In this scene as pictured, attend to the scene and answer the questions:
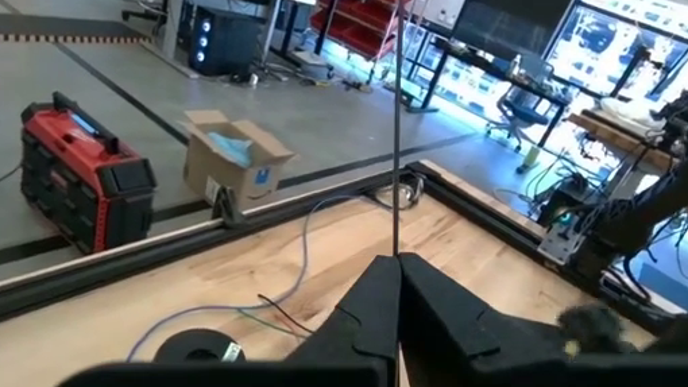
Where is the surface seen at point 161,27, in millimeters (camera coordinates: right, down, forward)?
(-1533, -1395, 3742)

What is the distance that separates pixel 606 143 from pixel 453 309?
2251 millimetres

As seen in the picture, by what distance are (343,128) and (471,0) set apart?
93.01 inches

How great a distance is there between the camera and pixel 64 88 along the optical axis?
256.3cm

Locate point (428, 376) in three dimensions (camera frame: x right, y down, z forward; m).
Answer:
(0.015, 0.033, 0.078)

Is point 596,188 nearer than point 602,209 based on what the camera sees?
No

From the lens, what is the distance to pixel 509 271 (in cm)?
69.2

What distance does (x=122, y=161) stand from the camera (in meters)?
1.338

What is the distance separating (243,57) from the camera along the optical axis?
3657 millimetres

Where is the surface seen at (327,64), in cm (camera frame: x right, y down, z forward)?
(-17.6, -139.9, 475.3)

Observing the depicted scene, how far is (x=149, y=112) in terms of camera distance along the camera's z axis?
2655 millimetres

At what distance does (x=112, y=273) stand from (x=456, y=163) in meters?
3.492

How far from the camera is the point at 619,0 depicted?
406.8 cm

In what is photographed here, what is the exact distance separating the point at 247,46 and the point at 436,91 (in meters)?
2.244

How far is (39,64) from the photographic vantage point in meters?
2.733

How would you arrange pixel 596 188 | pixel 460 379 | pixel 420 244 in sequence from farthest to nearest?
pixel 596 188
pixel 420 244
pixel 460 379

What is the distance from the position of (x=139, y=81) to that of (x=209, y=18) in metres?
0.745

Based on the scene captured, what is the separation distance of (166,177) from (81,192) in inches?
29.83

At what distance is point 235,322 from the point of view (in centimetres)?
42.0

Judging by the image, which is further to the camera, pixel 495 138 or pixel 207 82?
pixel 495 138

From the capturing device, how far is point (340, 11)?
4906 millimetres

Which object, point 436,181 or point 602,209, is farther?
point 436,181

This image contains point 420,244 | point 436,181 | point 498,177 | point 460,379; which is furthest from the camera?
point 498,177
